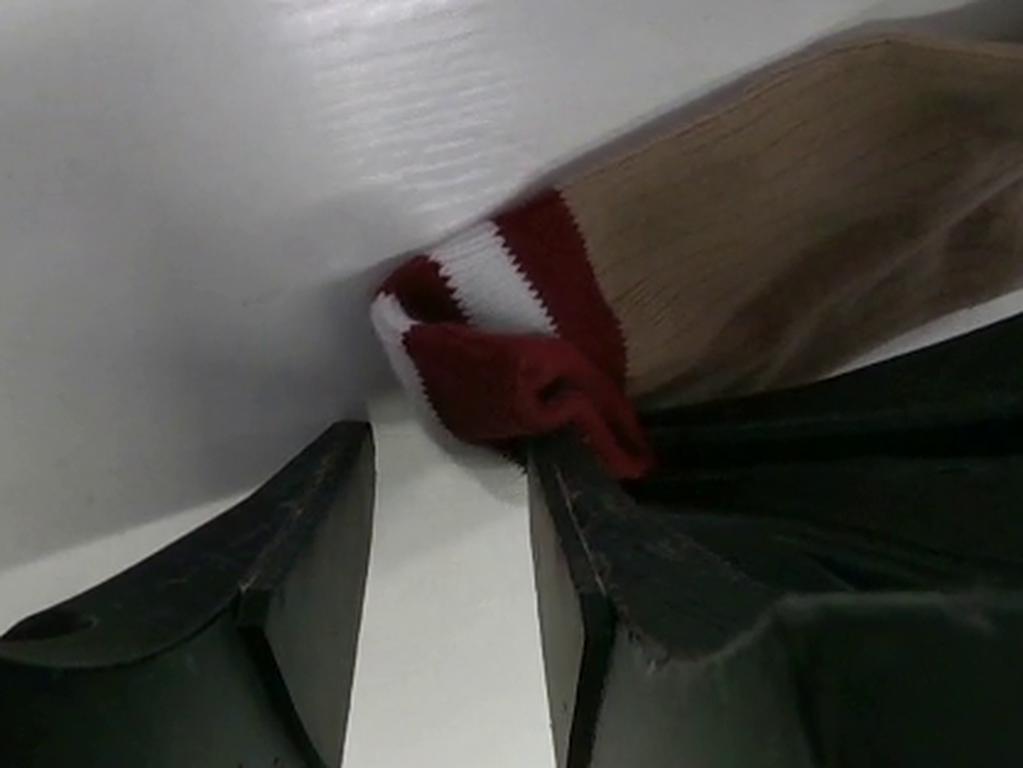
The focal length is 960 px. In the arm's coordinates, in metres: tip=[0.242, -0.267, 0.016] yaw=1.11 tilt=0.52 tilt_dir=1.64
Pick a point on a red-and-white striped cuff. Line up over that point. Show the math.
Red-and-white striped cuff: pixel (496, 327)
Spot straight below the gripper: (447, 434)
Offset right in the picture ~ 0.009 m
Offset up in the picture ~ 0.017 m
Picture right, in the arm's axes = (cos(yaw), sin(yaw)) = (cos(1.11), sin(1.11)) = (0.445, 0.896)
Picture up, in the arm's axes = (-sin(yaw), cos(yaw)) = (-0.896, 0.445)
Move = offset right * picture right + offset up * picture up = 0.009 * (0.445, 0.896) + 0.017 * (-0.896, 0.445) = (-0.011, 0.016) m
Goal = tip + move = (0.242, -0.267) + (-0.011, 0.016) = (0.231, -0.251) m
Length of the move = sqrt((-0.011)**2 + 0.016**2) = 0.019 m
Lined up already (within 0.02 m)? 0.019 < 0.02, so yes
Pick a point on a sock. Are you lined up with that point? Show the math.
Sock: pixel (879, 182)
Spot straight below the gripper: (447, 434)
Offset right in the picture ~ 0.077 m
Offset up in the picture ~ 0.027 m
Picture right, in the arm's axes = (cos(yaw), sin(yaw)) = (cos(1.11), sin(1.11)) = (0.445, 0.896)
Picture up, in the arm's axes = (-sin(yaw), cos(yaw)) = (-0.896, 0.445)
Move = offset right * picture right + offset up * picture up = 0.077 * (0.445, 0.896) + 0.027 * (-0.896, 0.445) = (0.010, 0.081) m
Goal = tip + move = (0.242, -0.267) + (0.010, 0.081) = (0.252, -0.186) m
Length of the move = sqrt(0.010**2 + 0.081**2) = 0.082 m
Lined up (within 0.02 m)? 0.082 >= 0.02, so no
